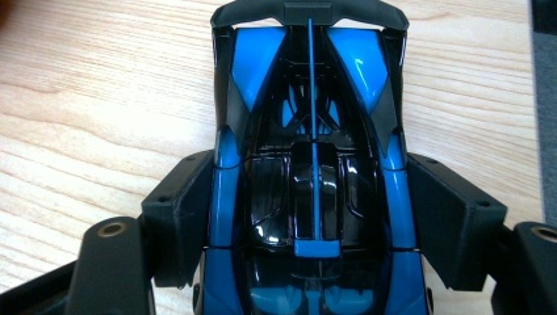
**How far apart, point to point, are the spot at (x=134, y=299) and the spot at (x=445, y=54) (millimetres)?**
Approximately 166mm.

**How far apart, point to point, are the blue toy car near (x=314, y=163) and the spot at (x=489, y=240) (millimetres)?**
Approximately 44mm.

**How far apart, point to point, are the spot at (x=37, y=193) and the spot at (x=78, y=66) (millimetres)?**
Approximately 66mm.

